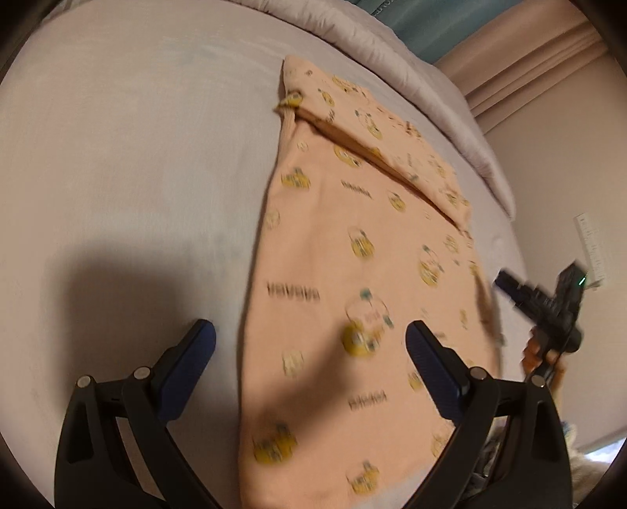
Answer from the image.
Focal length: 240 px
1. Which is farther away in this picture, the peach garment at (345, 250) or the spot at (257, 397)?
peach garment at (345, 250)
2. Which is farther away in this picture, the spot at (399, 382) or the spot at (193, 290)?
spot at (399, 382)
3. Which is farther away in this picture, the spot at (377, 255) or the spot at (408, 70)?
spot at (408, 70)
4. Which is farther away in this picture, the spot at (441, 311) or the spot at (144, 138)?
spot at (441, 311)
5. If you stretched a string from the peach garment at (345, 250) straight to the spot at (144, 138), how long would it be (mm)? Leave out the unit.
148
